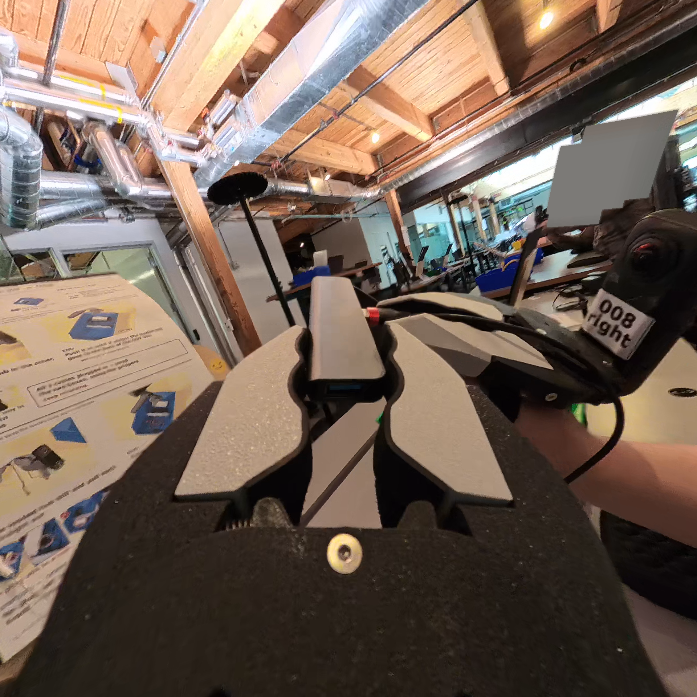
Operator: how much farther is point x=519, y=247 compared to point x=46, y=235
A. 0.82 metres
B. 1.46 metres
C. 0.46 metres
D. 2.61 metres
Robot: A
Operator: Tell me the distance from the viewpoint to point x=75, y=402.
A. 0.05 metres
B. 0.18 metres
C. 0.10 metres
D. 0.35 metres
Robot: D
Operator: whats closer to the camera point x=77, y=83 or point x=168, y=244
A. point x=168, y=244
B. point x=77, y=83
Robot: B
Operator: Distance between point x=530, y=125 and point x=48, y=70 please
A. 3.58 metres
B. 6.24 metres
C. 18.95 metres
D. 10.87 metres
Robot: B
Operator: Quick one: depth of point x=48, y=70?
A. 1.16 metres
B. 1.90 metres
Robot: B
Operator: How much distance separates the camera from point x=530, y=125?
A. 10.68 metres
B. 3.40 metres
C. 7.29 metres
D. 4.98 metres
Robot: D
